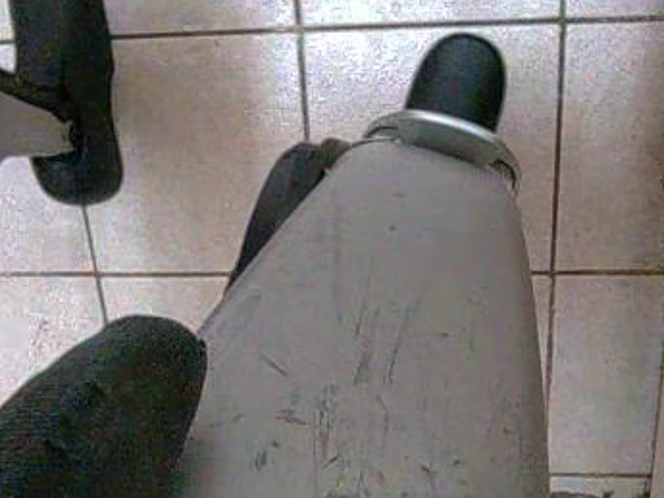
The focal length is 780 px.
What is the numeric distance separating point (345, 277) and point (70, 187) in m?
0.521

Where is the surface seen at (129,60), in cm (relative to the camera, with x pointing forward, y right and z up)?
(61.7, -15.3, 14.4)

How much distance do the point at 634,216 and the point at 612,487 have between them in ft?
0.815

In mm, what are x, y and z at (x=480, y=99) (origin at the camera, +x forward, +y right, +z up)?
(525, 101, 101)

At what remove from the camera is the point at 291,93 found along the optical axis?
1.982 ft

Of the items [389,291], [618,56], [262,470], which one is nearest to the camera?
[262,470]

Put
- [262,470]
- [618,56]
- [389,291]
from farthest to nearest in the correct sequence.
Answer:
1. [618,56]
2. [389,291]
3. [262,470]

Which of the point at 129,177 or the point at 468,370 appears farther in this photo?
the point at 129,177

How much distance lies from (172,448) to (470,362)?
2.51 inches

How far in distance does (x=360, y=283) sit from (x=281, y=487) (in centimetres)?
5.5

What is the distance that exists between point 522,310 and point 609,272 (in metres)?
0.473

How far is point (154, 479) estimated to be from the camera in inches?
3.34

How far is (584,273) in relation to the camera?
60.6cm

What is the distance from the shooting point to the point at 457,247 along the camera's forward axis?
0.175 m

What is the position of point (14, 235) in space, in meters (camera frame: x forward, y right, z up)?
(0.680, -0.265, 0.010)

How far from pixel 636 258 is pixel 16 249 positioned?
0.513m

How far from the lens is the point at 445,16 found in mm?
564

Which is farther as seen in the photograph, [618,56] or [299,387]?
[618,56]

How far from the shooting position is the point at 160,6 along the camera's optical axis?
0.598 metres

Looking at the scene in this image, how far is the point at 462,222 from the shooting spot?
0.192m

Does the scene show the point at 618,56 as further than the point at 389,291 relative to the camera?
Yes

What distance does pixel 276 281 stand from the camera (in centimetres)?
15.1

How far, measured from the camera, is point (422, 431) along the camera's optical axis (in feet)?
0.387
